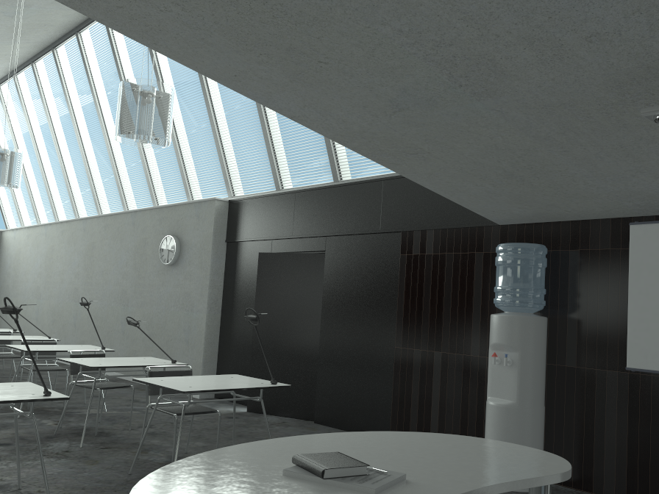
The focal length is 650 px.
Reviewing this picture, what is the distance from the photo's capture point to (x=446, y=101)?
132 inches

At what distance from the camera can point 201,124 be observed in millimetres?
8498

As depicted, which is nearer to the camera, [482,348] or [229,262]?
[482,348]

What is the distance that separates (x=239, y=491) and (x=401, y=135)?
263 cm

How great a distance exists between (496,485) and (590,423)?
3168 millimetres

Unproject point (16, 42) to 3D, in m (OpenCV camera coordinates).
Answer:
(-5.03, -3.29, 10.52)

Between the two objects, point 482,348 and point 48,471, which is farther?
point 482,348

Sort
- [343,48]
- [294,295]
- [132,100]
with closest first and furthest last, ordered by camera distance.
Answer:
1. [343,48]
2. [132,100]
3. [294,295]

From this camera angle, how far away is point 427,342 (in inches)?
230

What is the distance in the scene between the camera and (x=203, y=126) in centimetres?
846

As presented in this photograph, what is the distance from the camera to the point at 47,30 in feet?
33.3

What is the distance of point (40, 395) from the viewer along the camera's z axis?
3.63 meters

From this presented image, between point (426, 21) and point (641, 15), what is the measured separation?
2.64 feet

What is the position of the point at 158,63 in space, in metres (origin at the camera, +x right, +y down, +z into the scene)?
(-2.33, -2.50, 8.92)

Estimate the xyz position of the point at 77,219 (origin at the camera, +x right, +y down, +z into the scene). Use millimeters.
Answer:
(-4433, -484, 11468)

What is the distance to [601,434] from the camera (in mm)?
4656

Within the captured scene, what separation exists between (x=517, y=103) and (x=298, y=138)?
429cm

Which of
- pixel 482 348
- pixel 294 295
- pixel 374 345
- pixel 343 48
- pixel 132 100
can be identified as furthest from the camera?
pixel 294 295

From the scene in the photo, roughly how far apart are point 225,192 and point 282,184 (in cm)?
117

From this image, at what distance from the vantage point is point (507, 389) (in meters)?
4.74

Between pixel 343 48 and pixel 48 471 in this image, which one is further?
pixel 48 471

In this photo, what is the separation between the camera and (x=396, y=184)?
6.36 metres

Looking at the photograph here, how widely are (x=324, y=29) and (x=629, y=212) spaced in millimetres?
2800
